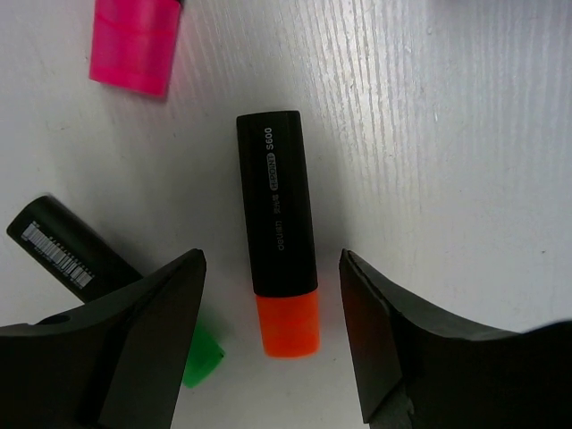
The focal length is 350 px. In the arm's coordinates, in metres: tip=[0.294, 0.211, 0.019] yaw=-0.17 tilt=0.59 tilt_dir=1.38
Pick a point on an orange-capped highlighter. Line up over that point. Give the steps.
Orange-capped highlighter: pixel (279, 228)
Where the gripper would land: (271, 258)
Gap right in the image ≈ 0.003 m
Gap up in the image ≈ 0.017 m
Image right, in the arm's axes = (cos(yaw), sin(yaw)) = (cos(-0.17), sin(-0.17)) = (0.986, -0.169)
Image up, in the arm's axes = (-sin(yaw), cos(yaw)) = (0.169, 0.986)
Move = gap right · image right + gap up · image up = 0.003 · (0.986, -0.169) + 0.017 · (0.169, 0.986) = (0.006, 0.016) m
New position = tip + move = (0.294, 0.211) + (0.006, 0.016) = (0.300, 0.227) m
Length of the move = √(0.006² + 0.016²) = 0.017 m
Lined up already (within 0.02 m)? 0.017 < 0.02, so yes
